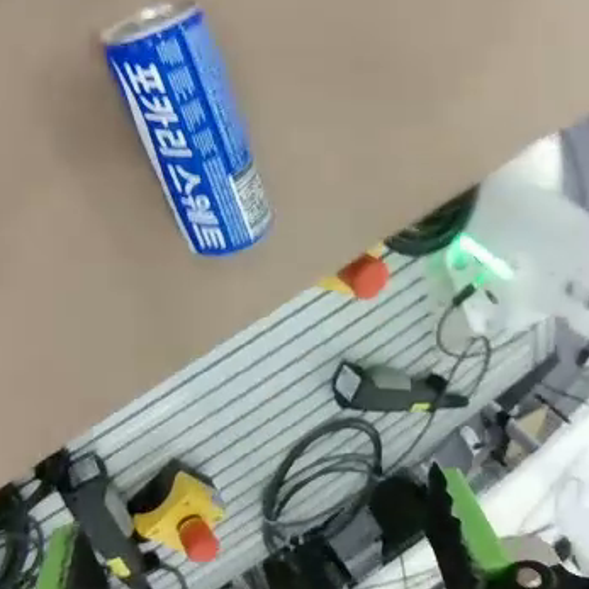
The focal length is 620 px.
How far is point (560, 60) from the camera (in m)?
0.419
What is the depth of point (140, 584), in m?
0.703
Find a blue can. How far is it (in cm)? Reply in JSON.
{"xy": [165, 60], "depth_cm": 26.0}
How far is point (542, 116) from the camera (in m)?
0.443
